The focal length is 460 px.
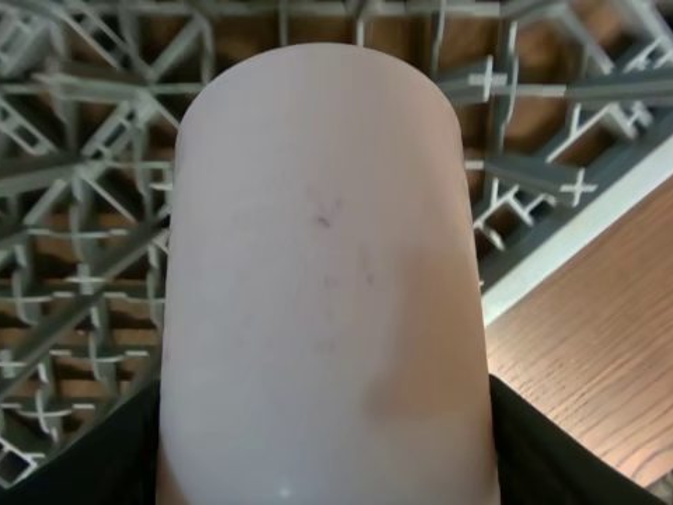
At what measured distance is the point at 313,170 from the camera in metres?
0.076

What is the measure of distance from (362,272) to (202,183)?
3.5cm

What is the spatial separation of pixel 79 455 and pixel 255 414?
0.102 ft

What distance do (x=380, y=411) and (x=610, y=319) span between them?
0.285m

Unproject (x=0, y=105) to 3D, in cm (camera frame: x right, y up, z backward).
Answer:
(-17.1, 7.5, -22.1)

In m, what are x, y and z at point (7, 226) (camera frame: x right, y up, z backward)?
(-0.178, 0.014, -0.236)

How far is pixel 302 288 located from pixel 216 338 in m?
0.016

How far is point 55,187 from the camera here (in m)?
0.232

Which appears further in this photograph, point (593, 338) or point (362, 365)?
point (593, 338)

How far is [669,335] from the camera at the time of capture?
0.991ft

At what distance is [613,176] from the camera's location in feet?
0.827

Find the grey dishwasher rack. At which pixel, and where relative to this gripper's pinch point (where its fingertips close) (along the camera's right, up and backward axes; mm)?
(11, 211), offset (-171, 57, -141)

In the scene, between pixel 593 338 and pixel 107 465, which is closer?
pixel 107 465

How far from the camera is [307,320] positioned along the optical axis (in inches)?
2.68

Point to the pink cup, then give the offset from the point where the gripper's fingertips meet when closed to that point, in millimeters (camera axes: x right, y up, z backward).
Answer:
(325, 282), offset (3, 30, 25)

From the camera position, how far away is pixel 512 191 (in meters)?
0.254

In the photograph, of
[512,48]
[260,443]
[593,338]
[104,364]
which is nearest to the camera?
[260,443]

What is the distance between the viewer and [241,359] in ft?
0.224

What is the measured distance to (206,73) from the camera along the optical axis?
225 millimetres
